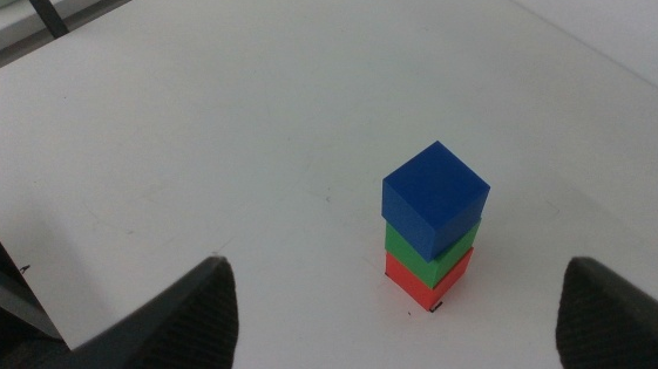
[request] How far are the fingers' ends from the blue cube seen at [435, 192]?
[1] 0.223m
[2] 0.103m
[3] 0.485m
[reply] 1
